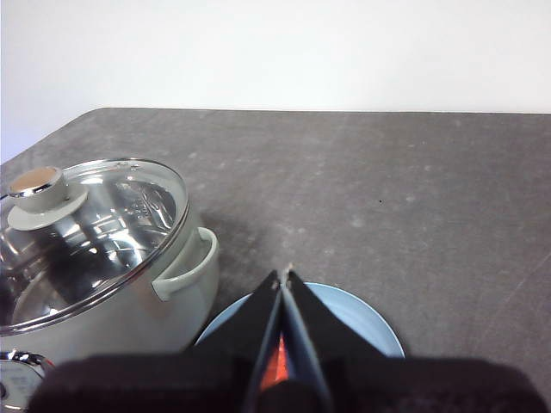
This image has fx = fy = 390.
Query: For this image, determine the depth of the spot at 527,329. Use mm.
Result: The spot at 527,329 lies at roughly 365 millimeters from the camera.
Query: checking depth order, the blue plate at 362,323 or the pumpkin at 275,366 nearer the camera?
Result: When the blue plate at 362,323 and the pumpkin at 275,366 are compared by distance to the camera, the closer is the pumpkin.
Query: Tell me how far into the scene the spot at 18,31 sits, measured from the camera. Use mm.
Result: From the lens, the spot at 18,31 is about 942 millimeters away.
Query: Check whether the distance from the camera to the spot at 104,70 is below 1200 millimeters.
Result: yes
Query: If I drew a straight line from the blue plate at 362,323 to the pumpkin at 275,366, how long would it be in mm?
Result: The distance of the blue plate at 362,323 from the pumpkin at 275,366 is about 295 millimeters.
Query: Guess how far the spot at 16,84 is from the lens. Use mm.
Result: By my estimate, the spot at 16,84 is 1045 millimeters from the camera.
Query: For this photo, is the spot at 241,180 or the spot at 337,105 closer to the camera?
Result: Between the spot at 241,180 and the spot at 337,105, the one more in the foreground is the spot at 241,180.
